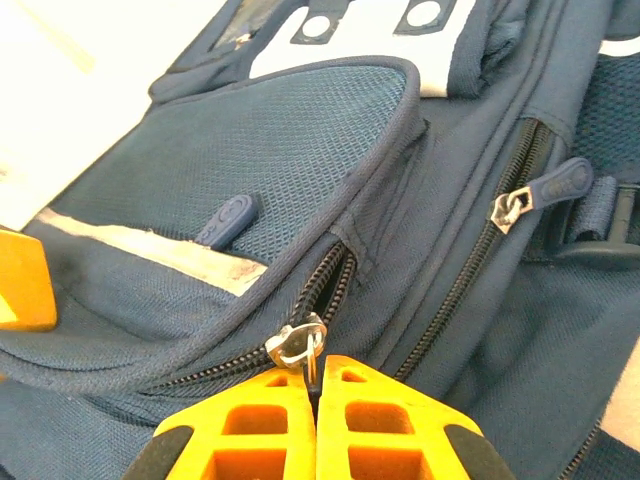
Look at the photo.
How far back from the lens is pixel (455, 171) (m)? Just the number.

0.134

which is nearer, pixel (475, 294) or pixel (329, 267)

pixel (329, 267)

Depth estimate for pixel (461, 131), please. I need it in m. Just the number.

0.140

Pixel (74, 94): more than 0.4 m from the lens or not? Answer yes or no.

yes

Work out how far pixel (351, 120) is from the camera's viewpoint. I need it in m. Just the number.

0.129

How far into the scene is pixel (217, 392), counting from the camera (m)? Just the number.

0.092

How far apart, point to point, are pixel (329, 267) and pixel (217, 392) (m)? Just the number.

0.040

